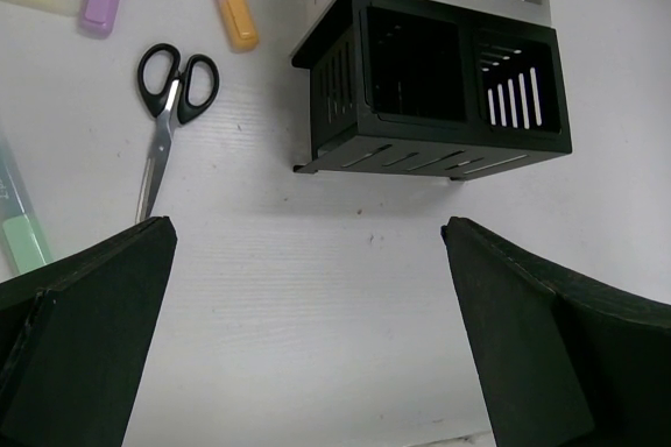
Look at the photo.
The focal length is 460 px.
> Relative to the scissors, is steering to the right a move toward or away from it?
Away from.
> Would the centre of the photo get closer to the scissors if the scissors were nudged slightly rightward?
Yes.
